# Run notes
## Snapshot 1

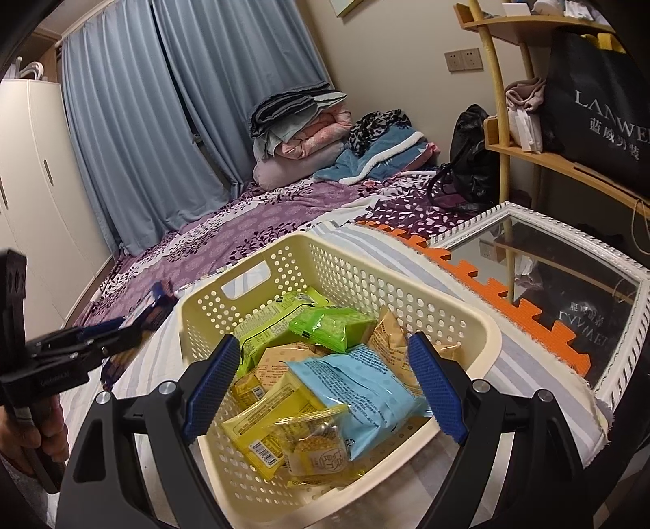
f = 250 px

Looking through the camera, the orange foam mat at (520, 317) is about 22 centimetres away.
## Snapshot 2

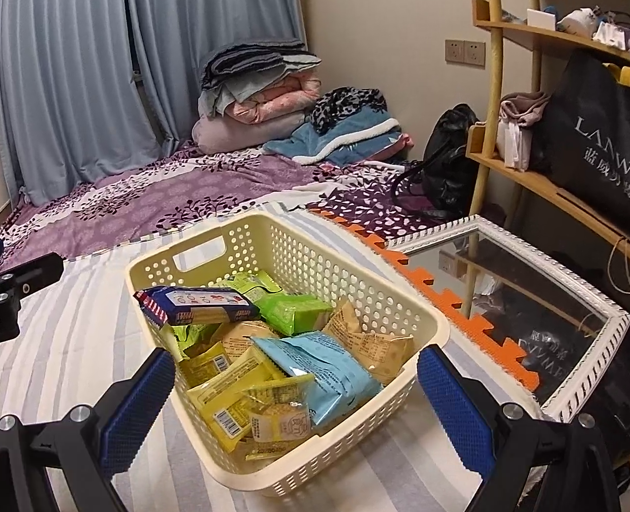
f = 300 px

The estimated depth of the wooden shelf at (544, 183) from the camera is 47 centimetres.
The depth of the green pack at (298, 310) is 29 centimetres.
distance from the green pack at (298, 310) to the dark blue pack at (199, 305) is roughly 9 centimetres
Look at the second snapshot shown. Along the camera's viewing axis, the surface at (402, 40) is 94 centimetres out.
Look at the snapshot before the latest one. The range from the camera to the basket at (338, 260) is 27 centimetres.
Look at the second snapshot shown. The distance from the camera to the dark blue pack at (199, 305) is 25 centimetres.
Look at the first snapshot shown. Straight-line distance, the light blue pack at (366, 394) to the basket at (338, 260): 15 centimetres.
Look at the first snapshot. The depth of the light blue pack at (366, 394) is 15 centimetres.
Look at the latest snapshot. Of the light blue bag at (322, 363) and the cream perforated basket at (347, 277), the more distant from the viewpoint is the cream perforated basket.
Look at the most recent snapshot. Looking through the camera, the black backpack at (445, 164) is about 73 centimetres away.
